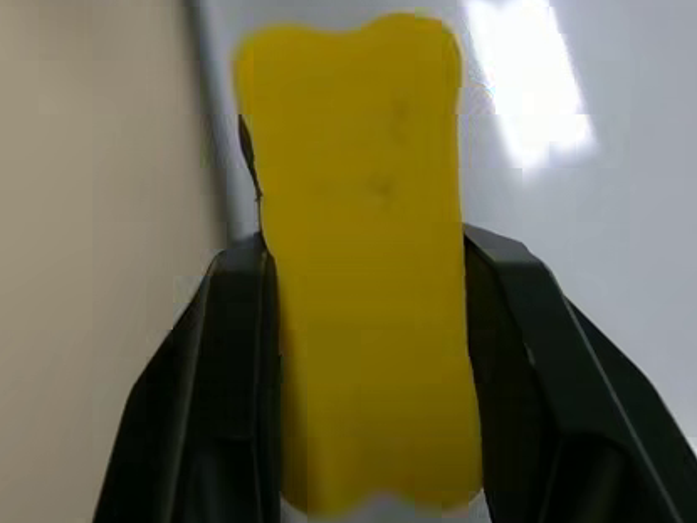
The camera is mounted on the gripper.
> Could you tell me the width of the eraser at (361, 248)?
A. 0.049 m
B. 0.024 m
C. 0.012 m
B
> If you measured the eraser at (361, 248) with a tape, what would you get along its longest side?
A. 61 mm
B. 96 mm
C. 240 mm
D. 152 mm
A
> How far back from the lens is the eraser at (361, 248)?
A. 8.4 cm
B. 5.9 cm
A
